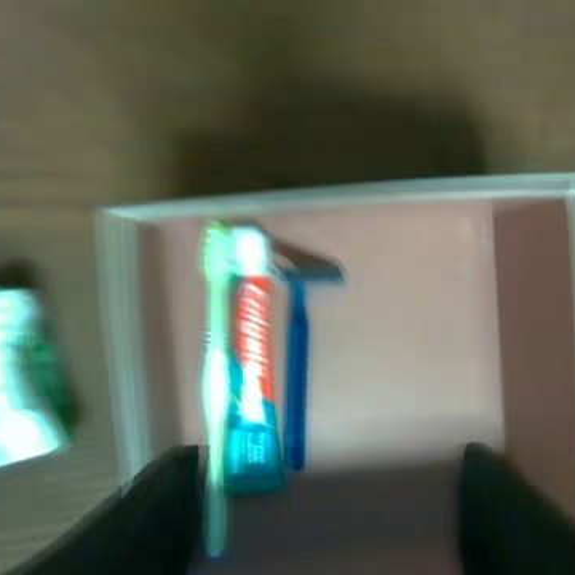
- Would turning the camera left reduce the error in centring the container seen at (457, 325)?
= no
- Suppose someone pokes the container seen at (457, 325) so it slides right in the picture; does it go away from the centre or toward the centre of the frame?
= away from the centre
